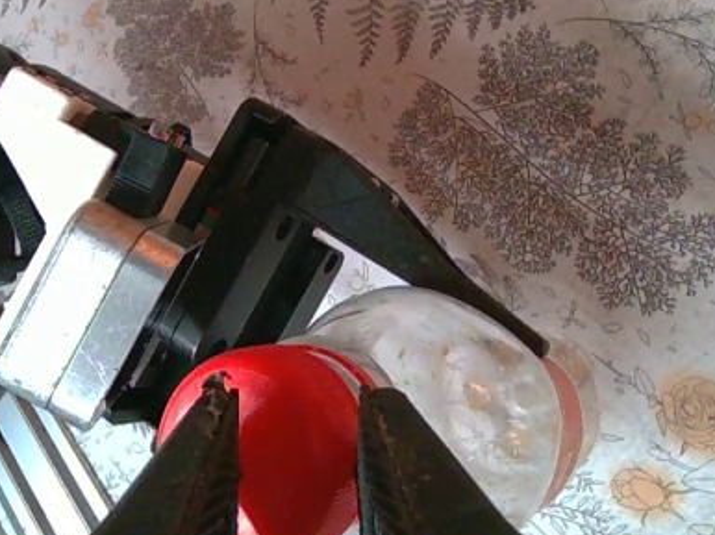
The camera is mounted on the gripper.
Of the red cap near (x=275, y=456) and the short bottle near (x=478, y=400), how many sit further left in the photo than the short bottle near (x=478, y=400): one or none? One
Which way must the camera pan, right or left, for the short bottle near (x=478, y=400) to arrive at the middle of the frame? Right
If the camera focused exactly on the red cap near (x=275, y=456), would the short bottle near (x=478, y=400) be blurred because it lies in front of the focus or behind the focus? Behind the focus
